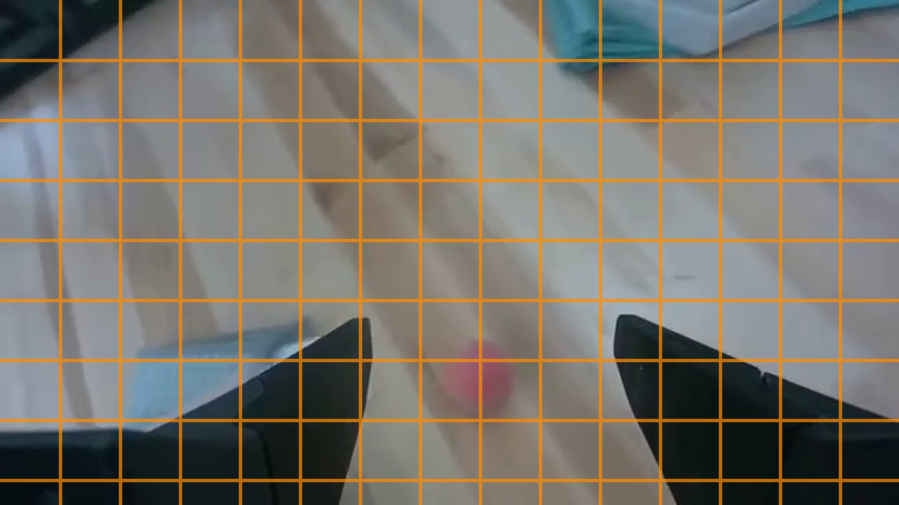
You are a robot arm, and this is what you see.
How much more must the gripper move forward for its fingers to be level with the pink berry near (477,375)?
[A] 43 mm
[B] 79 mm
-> B
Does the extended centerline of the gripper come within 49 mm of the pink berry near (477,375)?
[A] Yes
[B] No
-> B
